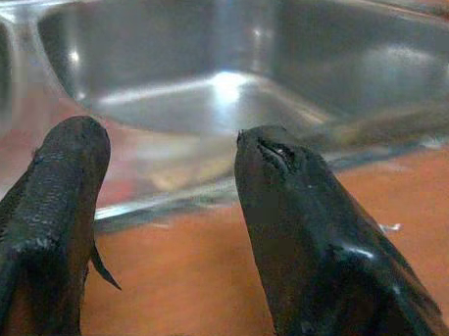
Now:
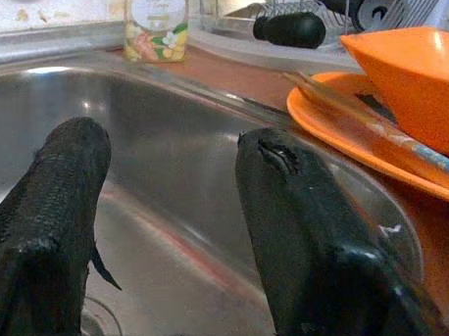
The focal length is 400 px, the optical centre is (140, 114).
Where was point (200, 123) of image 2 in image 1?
[358, 24]
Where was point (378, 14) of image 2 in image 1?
out of view
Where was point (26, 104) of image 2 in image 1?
[210, 11]
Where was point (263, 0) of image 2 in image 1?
out of view
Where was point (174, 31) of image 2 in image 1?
out of view
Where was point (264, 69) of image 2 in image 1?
out of view
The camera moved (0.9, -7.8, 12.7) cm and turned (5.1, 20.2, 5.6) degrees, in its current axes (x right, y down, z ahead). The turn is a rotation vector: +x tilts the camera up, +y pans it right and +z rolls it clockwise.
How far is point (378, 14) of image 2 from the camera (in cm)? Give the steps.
Match in image 1: out of view, so can't triangulate
Estimated depth ≈ 53.1 cm
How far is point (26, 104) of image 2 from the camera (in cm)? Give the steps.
Match in image 1: (210, 11)
Lens distortion: small
Without the rotation = (210, 11) rotated by (-5.1, -20.2, -5.6) degrees = (59, 49)
Shift in y = 49 − 104 = -55 px
Pixels from centre = 49 − 114 = -65 px
Depth = (focal length × move down − pixels from centre × move ahead) / shift = (400 × (-7.8) − (-65) × 12.7) / (-55) = (-3120 − (-825.5)) / (-55) = -2294.5 / (-55) = 41.7 cm
